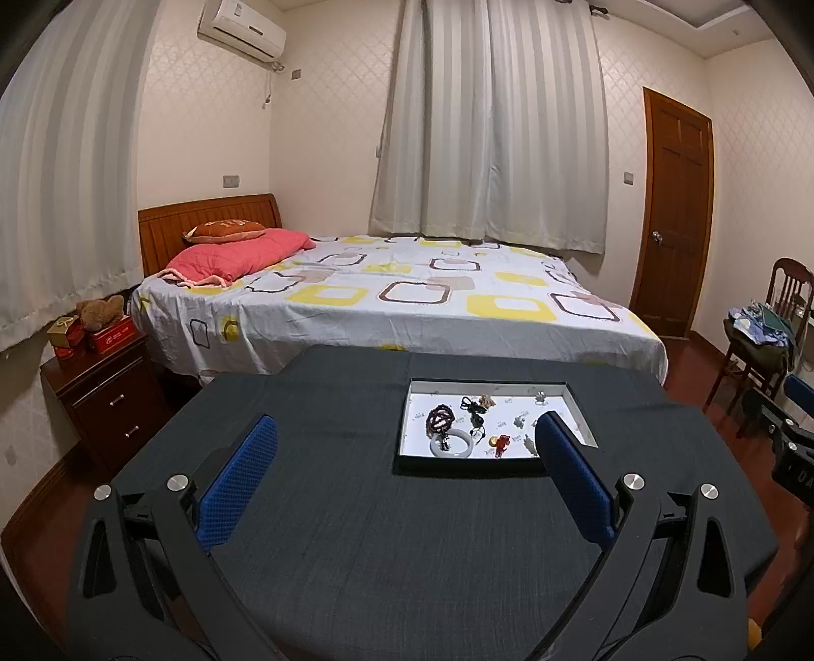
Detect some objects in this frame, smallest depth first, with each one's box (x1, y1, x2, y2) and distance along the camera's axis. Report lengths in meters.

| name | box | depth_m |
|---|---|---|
| black and white tray | [395, 380, 598, 476] | 0.471 |
| pink blanket | [156, 229, 315, 287] | 1.168 |
| orange pillow | [184, 219, 267, 244] | 1.316 |

